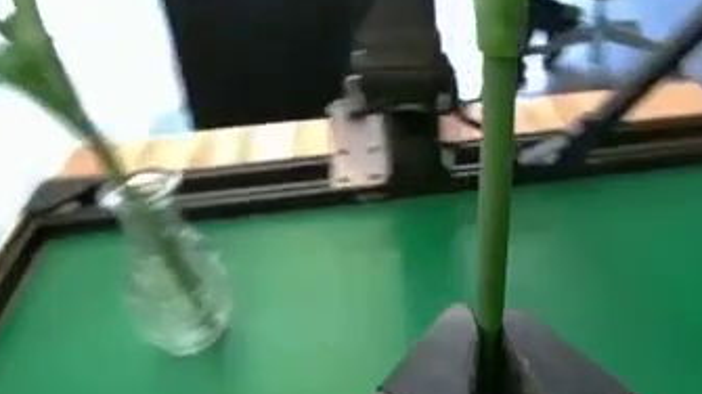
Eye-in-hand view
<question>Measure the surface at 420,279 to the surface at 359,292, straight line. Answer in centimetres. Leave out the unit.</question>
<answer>5.1</answer>
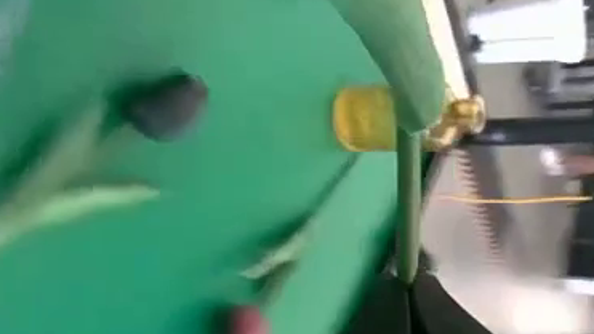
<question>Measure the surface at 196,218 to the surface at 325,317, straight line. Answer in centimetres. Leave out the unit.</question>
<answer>18.4</answer>
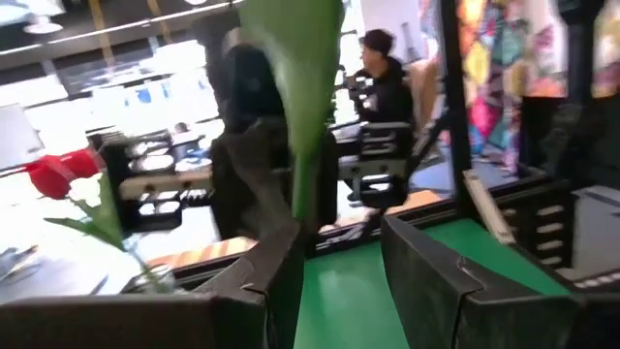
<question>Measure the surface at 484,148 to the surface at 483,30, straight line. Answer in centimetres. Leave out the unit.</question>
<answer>108.6</answer>
